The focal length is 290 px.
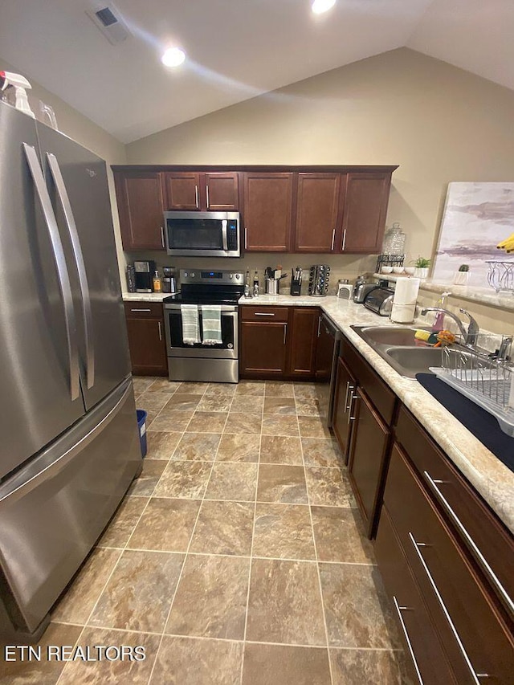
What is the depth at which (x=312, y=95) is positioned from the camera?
9.64ft

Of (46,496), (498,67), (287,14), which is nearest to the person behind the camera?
(46,496)

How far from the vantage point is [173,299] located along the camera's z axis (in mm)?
2912

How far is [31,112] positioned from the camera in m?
1.03

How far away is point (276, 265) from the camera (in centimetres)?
336

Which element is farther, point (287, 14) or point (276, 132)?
point (276, 132)

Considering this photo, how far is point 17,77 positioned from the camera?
100 cm

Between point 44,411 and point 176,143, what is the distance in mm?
3220

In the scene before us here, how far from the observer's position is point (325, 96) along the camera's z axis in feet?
9.62

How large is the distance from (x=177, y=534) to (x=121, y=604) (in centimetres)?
34

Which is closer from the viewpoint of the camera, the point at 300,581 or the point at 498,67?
the point at 300,581

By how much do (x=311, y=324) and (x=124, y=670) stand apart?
254cm

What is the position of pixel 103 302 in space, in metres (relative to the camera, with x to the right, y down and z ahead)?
(-0.72, -0.19, 1.35)

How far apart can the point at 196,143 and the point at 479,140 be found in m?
2.91

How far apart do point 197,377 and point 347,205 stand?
2346 mm

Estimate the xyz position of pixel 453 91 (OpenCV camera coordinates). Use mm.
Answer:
(1931, -2464, 2826)

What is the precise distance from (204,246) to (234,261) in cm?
50

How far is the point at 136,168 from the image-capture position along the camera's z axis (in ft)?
9.46

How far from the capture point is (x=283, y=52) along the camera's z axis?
2363 millimetres

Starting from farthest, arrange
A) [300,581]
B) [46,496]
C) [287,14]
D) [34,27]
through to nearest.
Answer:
1. [287,14]
2. [34,27]
3. [300,581]
4. [46,496]

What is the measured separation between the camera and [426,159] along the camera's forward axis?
9.80 feet

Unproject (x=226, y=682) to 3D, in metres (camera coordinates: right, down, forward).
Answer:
(-0.10, 1.15, 0.97)

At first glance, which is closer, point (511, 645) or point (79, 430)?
point (511, 645)
